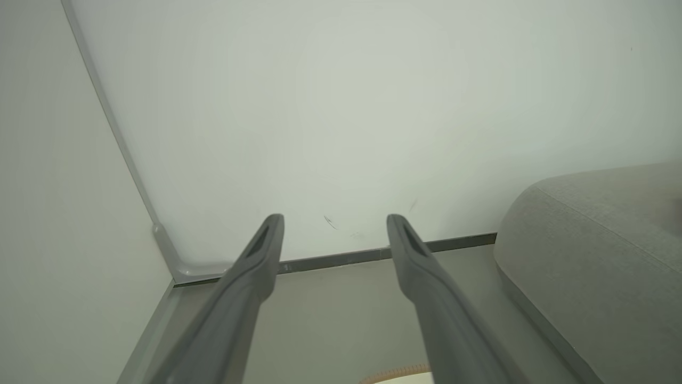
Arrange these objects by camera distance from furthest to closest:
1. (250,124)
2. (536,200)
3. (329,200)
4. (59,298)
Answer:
1. (329,200)
2. (250,124)
3. (536,200)
4. (59,298)

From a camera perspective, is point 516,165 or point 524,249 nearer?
point 524,249

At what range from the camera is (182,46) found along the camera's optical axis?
56.8cm

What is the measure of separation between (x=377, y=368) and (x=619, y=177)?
640 mm

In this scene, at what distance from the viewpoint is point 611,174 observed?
1.724ft

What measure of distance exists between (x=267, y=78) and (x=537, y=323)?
0.836 metres

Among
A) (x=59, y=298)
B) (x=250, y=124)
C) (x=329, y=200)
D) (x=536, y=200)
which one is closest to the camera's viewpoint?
(x=59, y=298)

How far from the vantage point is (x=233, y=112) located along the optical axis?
0.637m

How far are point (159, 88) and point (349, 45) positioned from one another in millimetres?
454

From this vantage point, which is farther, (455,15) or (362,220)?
(362,220)

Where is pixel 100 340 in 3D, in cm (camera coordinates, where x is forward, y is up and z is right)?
(48.2, -30.2, -46.8)

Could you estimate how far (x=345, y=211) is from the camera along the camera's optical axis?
789 mm

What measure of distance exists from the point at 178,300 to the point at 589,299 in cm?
98.8

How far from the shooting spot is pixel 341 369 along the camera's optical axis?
22.48 inches

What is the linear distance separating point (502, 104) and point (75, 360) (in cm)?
108.2

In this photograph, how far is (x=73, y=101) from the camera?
495 mm

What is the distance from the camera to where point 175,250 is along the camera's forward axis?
763mm

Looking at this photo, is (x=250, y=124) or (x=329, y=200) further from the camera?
(x=329, y=200)

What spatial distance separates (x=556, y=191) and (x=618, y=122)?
0.521 meters

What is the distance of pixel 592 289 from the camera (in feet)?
1.339

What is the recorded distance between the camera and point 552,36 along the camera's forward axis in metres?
0.633

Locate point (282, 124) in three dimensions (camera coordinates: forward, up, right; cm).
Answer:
(66.1, 15.5, -14.6)

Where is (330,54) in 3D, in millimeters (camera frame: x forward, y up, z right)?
(606, 307, -24)
